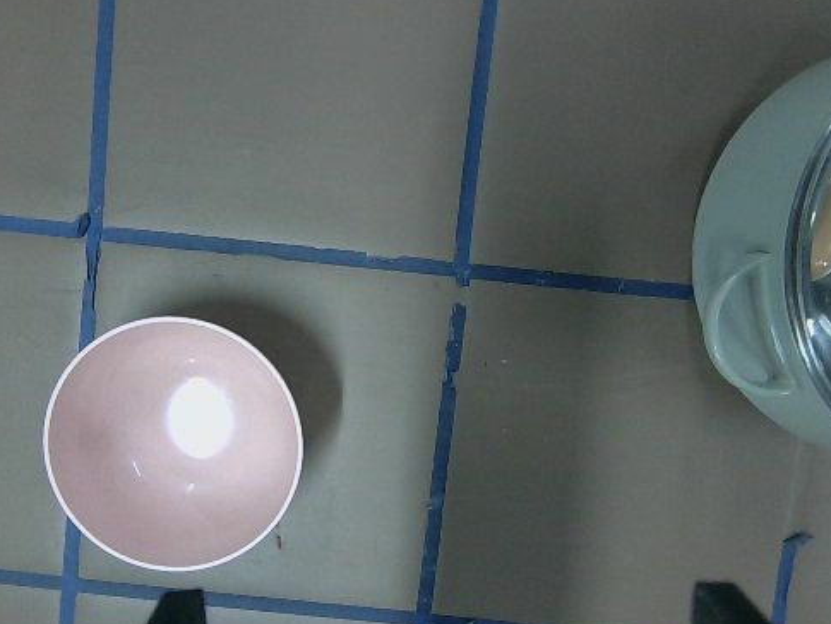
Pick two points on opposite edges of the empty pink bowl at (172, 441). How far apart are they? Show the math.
Actual size ≈ 14.7 cm
Edge pixels: (173, 318), (173, 571)
Size in the image = 571 - 318 = 253 px
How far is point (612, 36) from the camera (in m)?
0.50
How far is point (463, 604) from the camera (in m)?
0.54
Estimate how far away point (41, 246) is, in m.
0.52
